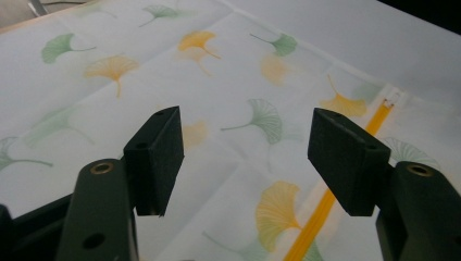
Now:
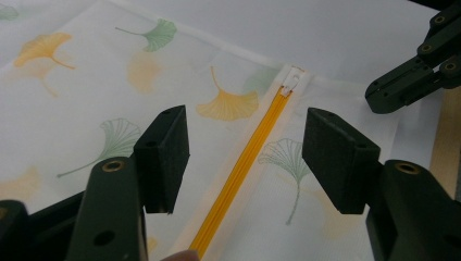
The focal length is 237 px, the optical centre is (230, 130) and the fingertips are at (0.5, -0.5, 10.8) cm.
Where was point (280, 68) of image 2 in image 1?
[382, 86]
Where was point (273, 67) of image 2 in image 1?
[375, 84]
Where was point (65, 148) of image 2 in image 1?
[223, 112]
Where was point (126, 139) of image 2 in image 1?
[268, 114]
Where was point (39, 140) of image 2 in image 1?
[203, 103]
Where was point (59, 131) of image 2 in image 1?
[216, 99]
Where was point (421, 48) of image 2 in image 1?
out of view
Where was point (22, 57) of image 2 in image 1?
[182, 44]
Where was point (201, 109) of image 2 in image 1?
[324, 104]
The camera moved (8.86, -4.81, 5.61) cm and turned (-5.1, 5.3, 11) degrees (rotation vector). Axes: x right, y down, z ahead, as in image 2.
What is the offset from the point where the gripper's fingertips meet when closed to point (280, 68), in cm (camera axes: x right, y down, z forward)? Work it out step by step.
Match in image 1: (382, 86)
Lens distortion: small
Corrected for the turn = (382, 86) rotated by (5.1, -5.3, -11) degrees = (344, 41)
Shift in x = 344 − 280 = 64 px
Pixels from centre = 344 − 230 = 114 px
Depth = (focal length × move right − pixels from centre × move ahead) ÷ shift = (237 × 8.86 − 114 × 5.61) ÷ 64 = (2099.82 − 639.54) ÷ 64 = 1460.28 ÷ 64 = 22.8 cm
Right of the camera = (x − centre x) × depth ÷ focal length = (280 − 230) × 22.8 ÷ 237 = 4.8 cm
Down from the camera = (y − centre y) × depth ÷ focal length = (68 − 130) × 22.8 ÷ 237 = -6.0 cm
From the fingertips = (right, down, depth) − fingertips = (4.8, -6.0, 22.8) − (0.5, -0.5, 10.8) = (4.3, -5.5, 12.0) cm
Between the fingers? no
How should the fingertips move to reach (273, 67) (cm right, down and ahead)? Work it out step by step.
Match in image 1: (375, 84)
Lens distortion: small
Corrected for the turn = (375, 84) rotated by (5.1, -5.3, -11) degrees = (337, 40)
Shift in x = 337 − 273 = 64 px
Pixels from centre = 337 − 230 = 107 px
Depth = (focal length × move right − pixels from centre × move ahead) ÷ shift = (237 × 8.86 − 107 × 5.61) ÷ 64 = (2099.82 − 600.27) ÷ 64 = 1499.55 ÷ 64 = 23.4 cm
Right of the camera = (x − centre x) × depth ÷ focal length = (273 − 230) × 23.4 ÷ 237 = 4.2 cm
Down from the camera = (y − centre y) × depth ÷ focal length = (67 − 130) × 23.4 ÷ 237 = -6.2 cm
From the fingertips = (right, down, depth) − fingertips = (4.2, -6.2, 23.4) − (0.5, -0.5, 10.8) = (3.7, -5.7, 12.6) cm
Between the fingers? no
